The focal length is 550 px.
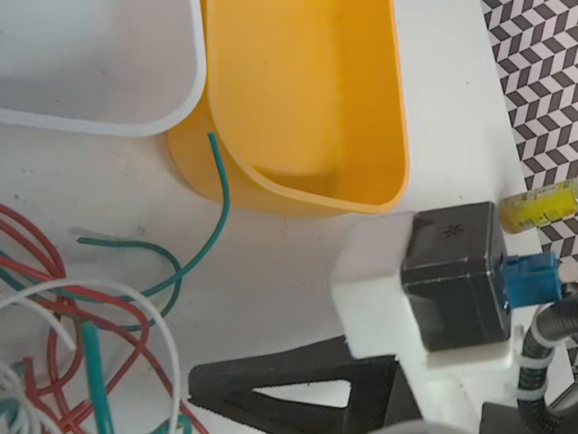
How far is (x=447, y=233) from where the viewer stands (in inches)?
5.92

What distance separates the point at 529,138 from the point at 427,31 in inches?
8.88

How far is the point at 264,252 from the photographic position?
436 millimetres

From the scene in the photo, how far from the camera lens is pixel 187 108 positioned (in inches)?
13.56

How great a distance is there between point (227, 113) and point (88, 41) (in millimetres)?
90

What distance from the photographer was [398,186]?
0.438m

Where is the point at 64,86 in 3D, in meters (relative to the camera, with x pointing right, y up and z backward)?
(-0.114, 0.070, -0.383)

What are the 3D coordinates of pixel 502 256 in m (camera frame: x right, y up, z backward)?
(0.058, -0.012, -0.149)

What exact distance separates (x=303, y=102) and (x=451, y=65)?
0.863ft

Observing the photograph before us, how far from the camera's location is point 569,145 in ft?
2.294

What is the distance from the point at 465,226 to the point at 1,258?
0.229m

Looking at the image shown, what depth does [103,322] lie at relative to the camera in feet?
1.108

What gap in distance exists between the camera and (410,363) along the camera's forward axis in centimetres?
15.9

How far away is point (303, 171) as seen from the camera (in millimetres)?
470

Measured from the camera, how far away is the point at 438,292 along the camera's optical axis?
0.471ft

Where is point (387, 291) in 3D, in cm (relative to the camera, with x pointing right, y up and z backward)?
(2.5, -1.9, -15.0)
